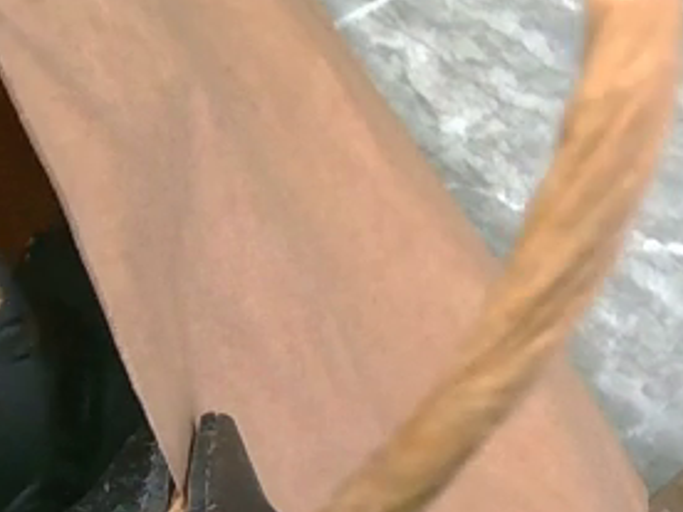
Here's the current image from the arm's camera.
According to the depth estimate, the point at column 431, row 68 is 46.6 centimeters from the camera.
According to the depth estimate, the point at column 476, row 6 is 47.5 centimeters from the camera.
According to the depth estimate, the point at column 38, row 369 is 11.0 centimeters from the camera.
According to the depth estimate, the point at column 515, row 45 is 47.4 centimeters from the camera.
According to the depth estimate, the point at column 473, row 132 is 46.3 centimeters from the camera.
